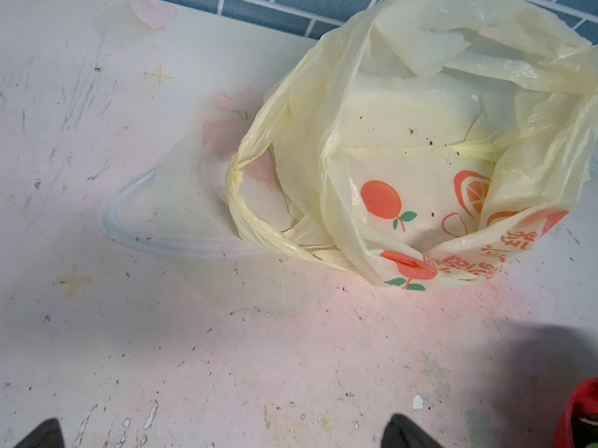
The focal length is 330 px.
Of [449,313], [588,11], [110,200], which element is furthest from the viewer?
[588,11]

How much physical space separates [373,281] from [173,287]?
0.503 feet

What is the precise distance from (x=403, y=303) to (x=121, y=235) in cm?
25.3

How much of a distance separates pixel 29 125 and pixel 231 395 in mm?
267

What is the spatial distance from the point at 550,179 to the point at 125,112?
16.10 inches

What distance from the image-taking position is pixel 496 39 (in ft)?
1.118

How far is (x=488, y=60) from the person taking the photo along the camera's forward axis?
367 mm

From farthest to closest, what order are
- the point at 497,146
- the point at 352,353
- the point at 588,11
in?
1. the point at 588,11
2. the point at 497,146
3. the point at 352,353

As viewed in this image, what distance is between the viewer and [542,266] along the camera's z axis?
1.376 ft

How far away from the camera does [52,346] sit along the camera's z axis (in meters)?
0.190

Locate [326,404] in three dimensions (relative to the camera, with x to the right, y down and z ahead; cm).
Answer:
(1.8, 12.8, 25.6)

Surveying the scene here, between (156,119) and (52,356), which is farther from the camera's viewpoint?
(156,119)

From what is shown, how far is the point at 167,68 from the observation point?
0.322 m

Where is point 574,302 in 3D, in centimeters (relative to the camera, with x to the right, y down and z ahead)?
(28.2, 7.7, 41.6)

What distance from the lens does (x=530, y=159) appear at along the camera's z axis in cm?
39.5

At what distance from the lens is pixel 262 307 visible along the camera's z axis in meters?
0.264

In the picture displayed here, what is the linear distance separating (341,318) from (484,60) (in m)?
0.276

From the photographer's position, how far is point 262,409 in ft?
0.769

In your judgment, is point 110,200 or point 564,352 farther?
point 564,352

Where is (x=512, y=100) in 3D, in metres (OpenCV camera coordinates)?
(0.225, -0.127, 0.417)

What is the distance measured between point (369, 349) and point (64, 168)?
0.956 feet

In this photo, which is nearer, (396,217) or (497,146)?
(396,217)

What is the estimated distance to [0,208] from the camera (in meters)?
0.206
